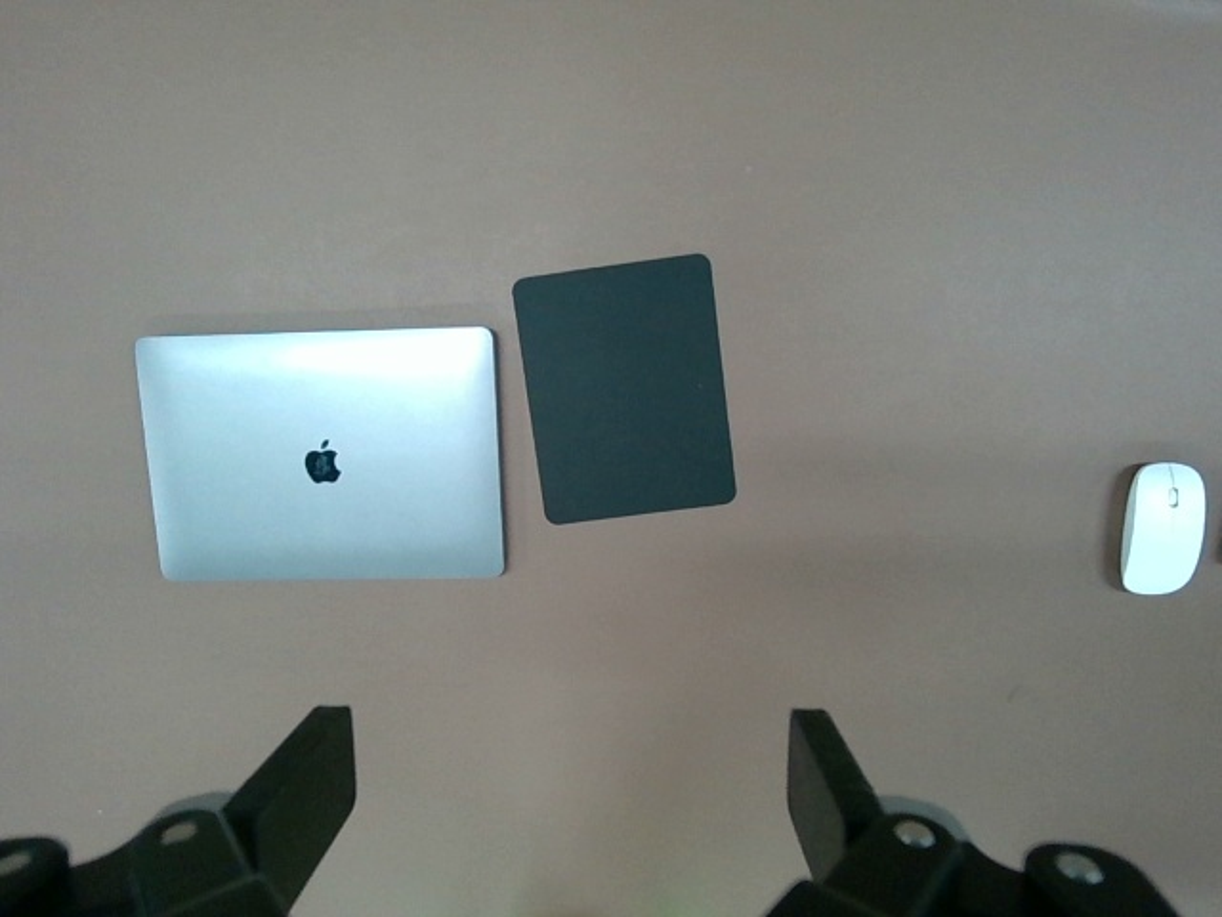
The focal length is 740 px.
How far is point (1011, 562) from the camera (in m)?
0.636
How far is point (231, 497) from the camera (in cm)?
63.4
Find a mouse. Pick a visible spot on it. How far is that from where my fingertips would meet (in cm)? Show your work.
Where the fingertips would meet: pixel (570, 746), depth ≈ 16.4 cm
Mouse: pixel (1165, 530), depth ≈ 60.5 cm
Ahead = object depth − fingertip depth = 60.5 − 16.4 = 44.1 cm
Right of the fingertips ≈ 46.3 cm
Down from the fingertips ≈ -1.0 cm
Straight-line distance = √(ahead² + right² + down²) = √(44.1² + 46.3² + (-1.0)²) = 63.9 cm
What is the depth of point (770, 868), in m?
0.681
